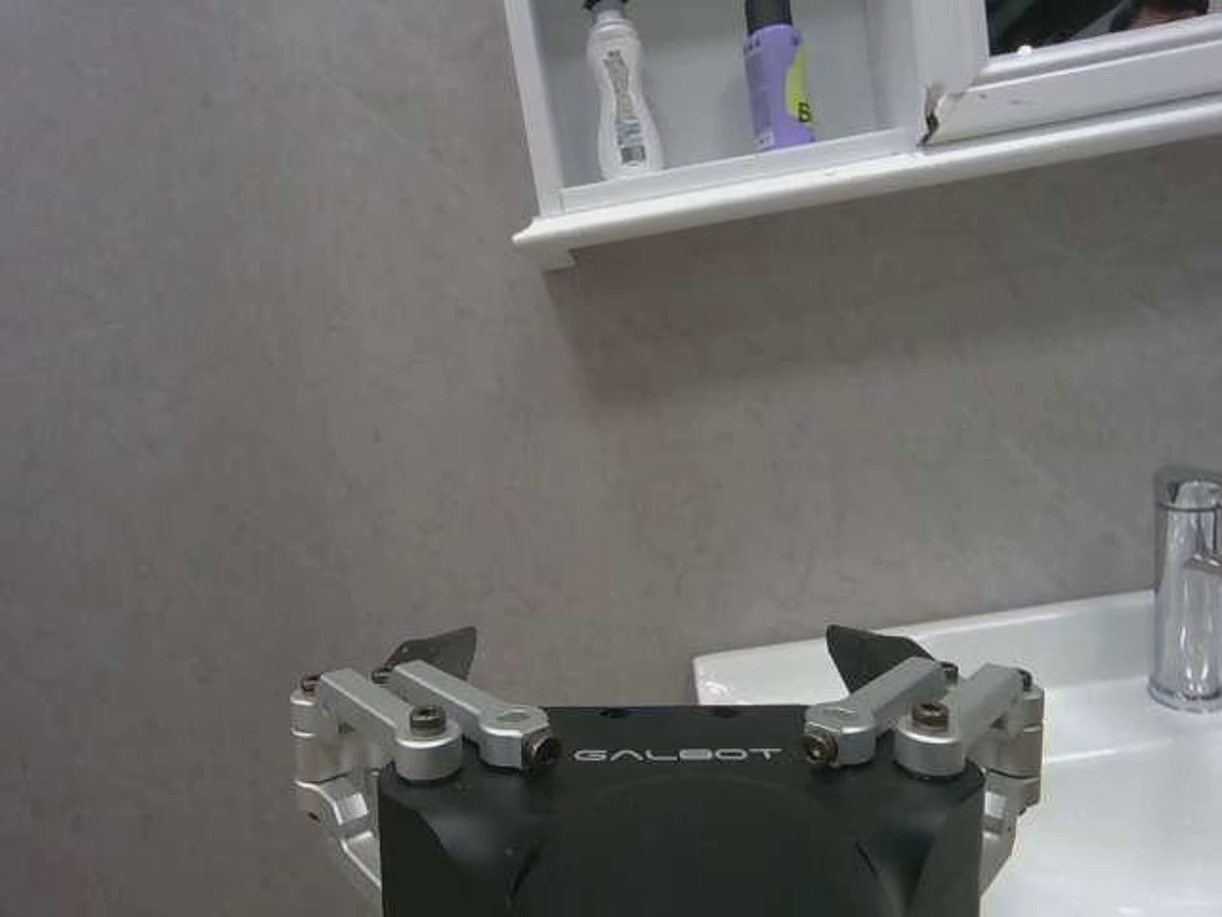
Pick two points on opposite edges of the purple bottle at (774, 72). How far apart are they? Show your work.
Actual size ≈ 4.1 cm
Edge pixels: (747, 76), (804, 69)
Size in the image = √((804 - 747)² + (76 - 69)²) = 57 px
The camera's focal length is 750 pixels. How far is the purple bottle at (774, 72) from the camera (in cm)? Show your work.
Depth = focal length · actual size / size in the image = 750 · 4.1 / 57 = 53.9 cm
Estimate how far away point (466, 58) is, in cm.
62.4
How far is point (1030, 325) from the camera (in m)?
0.63
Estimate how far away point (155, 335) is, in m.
0.67
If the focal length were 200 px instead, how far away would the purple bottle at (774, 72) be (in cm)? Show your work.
Depth = focal length · actual size / size in the image = 200 · 4.1 / 57 = 14.4 cm
